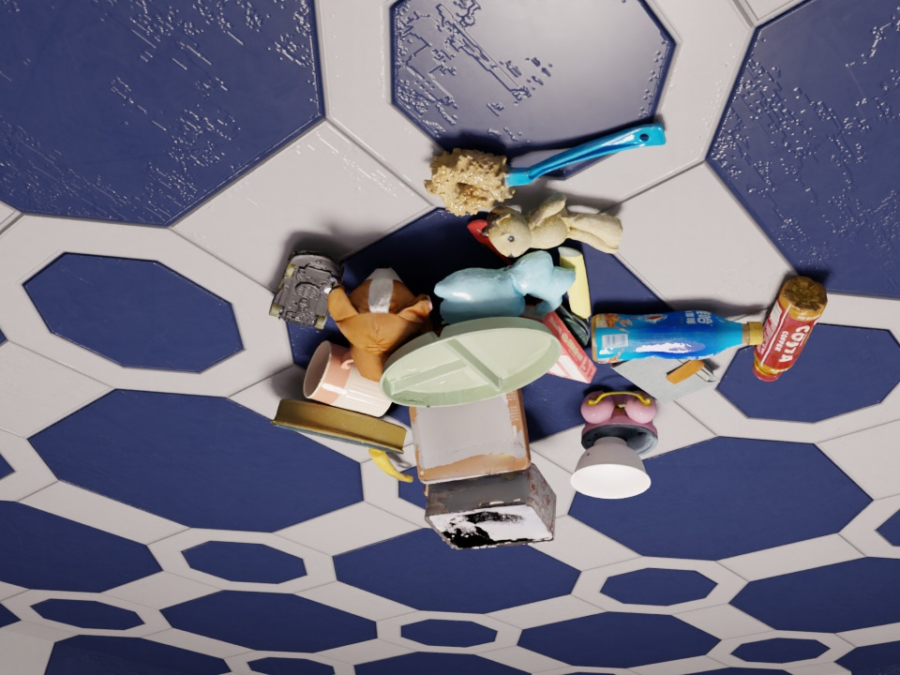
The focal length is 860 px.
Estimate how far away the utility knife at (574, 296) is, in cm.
108.5
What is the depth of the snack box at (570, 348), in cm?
113.8
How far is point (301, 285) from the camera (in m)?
1.04
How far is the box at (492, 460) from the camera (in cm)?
129.6
